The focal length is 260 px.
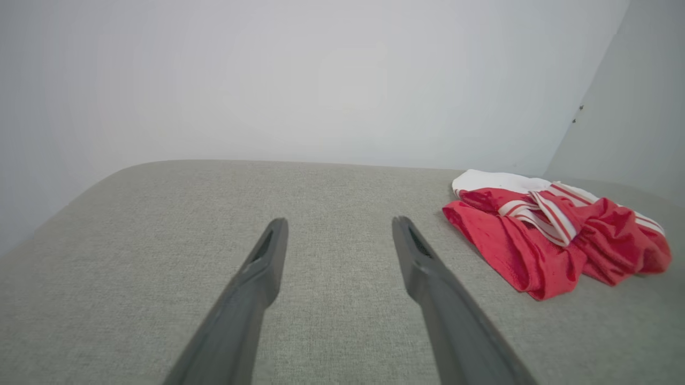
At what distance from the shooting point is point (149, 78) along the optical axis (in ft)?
1.754

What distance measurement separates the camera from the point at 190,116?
0.581 metres

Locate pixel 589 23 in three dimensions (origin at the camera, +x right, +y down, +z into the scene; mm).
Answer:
(571, -373, 570)

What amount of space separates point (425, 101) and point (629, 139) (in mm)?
656

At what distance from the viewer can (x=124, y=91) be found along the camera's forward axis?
541 millimetres

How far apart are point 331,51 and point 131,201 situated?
0.445 meters

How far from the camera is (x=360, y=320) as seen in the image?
215 mm

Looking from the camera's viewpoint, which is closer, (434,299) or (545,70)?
(434,299)

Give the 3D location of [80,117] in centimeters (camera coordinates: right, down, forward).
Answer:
(-57.2, -14.9, 55.3)

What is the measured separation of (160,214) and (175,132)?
352mm

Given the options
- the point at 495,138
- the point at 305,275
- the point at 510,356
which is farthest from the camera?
the point at 495,138

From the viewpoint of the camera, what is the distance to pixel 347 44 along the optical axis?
1.781 ft

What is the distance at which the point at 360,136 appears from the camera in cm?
64.3

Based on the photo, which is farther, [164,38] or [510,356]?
[164,38]

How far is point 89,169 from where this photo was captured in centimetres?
61.1

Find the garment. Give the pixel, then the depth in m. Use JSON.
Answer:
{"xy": [551, 235], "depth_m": 0.288}

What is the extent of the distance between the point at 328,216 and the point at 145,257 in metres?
0.195

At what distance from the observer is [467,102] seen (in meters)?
0.628
